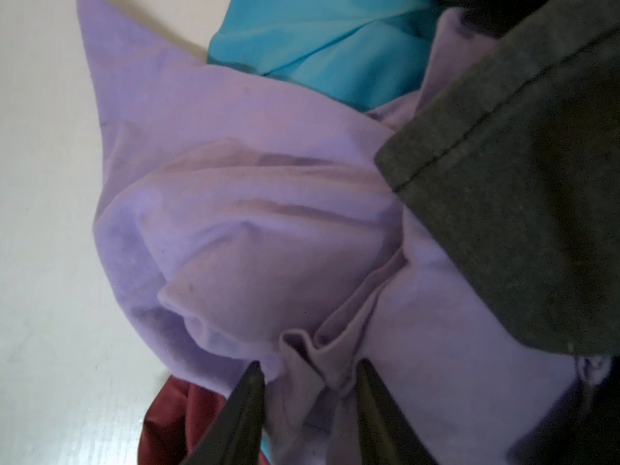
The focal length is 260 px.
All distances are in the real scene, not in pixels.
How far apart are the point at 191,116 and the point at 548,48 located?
0.453 feet

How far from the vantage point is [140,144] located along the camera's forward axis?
5.44 inches

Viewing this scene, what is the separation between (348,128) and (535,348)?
9.9 cm

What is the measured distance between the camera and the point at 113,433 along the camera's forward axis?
5.76 inches

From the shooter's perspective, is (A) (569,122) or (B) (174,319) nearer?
(A) (569,122)

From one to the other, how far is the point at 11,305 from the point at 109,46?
0.146 m

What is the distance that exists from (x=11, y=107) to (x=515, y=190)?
25.5cm

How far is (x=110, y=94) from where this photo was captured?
5.80 inches

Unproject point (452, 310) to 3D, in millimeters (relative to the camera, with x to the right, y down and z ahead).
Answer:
(49, 25, 89)

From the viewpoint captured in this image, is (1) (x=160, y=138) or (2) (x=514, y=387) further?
(1) (x=160, y=138)

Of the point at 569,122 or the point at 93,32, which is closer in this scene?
the point at 569,122

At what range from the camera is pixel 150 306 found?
0.403 ft

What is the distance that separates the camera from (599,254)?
0.069 m

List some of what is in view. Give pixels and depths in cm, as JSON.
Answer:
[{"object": "teal-blue garment", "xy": [324, 48], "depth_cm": 13.3}, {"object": "dark grey-black garment", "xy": [553, 201], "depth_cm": 7.3}, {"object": "maroon garment", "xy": [179, 426], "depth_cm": 13.8}]

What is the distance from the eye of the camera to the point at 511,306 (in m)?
0.085

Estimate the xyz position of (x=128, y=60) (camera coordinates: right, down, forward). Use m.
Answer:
(-0.104, -0.092, 0.147)

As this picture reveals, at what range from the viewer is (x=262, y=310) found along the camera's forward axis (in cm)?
9.4

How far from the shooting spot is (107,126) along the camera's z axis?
147 millimetres
